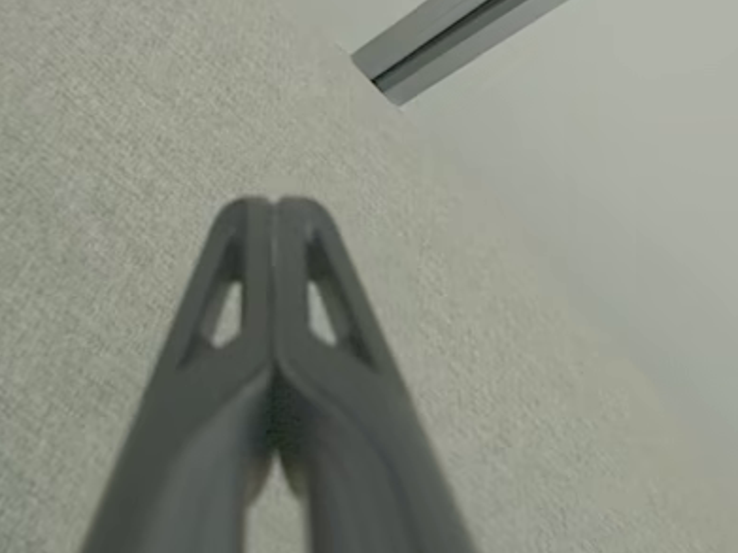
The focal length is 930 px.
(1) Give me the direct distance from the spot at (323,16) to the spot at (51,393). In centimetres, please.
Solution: 56.2cm
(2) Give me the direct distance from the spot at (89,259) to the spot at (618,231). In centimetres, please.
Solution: 66.1cm
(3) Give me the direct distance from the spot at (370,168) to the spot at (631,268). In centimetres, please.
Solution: 52.4cm
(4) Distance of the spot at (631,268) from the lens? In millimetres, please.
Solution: 850mm
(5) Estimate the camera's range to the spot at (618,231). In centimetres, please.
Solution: 82.5cm
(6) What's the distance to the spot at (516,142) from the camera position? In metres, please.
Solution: 0.780m
